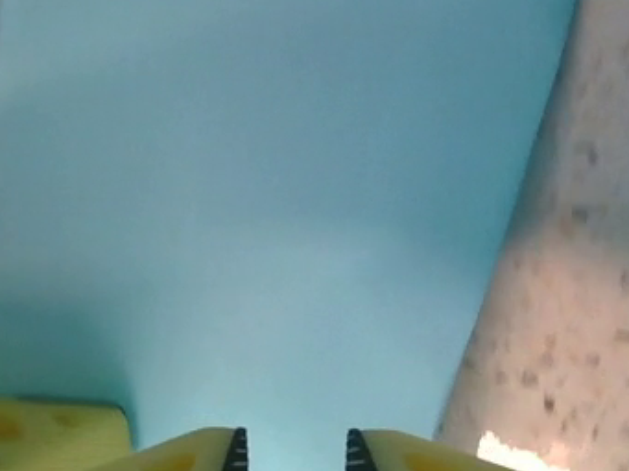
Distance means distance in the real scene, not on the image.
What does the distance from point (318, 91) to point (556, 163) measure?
0.045 metres

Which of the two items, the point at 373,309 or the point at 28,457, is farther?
the point at 373,309

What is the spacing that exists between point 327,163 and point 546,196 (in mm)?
41

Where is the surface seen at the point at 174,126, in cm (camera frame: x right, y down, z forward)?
(-2.6, -2.0, 13.3)

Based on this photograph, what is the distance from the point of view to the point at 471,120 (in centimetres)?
13.2

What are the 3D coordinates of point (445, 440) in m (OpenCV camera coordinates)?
(0.026, 0.040, 0.146)

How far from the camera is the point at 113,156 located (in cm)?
13.1

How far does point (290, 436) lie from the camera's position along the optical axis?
160 millimetres

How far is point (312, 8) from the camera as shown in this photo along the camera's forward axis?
0.439ft

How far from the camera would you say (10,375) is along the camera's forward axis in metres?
0.138

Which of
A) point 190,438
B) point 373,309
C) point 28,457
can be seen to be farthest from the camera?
point 373,309

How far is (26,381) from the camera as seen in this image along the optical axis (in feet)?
0.458

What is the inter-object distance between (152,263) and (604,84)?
88 mm

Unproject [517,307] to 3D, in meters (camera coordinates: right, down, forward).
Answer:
(0.037, 0.013, 0.135)

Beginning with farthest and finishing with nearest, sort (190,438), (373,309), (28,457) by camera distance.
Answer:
(373,309)
(28,457)
(190,438)

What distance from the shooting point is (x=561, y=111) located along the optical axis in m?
0.125

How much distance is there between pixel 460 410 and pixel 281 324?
0.039 meters

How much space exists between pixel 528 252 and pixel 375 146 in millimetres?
34

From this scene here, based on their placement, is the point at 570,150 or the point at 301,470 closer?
the point at 570,150

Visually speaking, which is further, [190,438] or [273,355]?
[273,355]

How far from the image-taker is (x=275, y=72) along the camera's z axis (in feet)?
0.446

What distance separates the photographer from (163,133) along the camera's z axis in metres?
0.133

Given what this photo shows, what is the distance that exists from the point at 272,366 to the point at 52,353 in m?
0.044
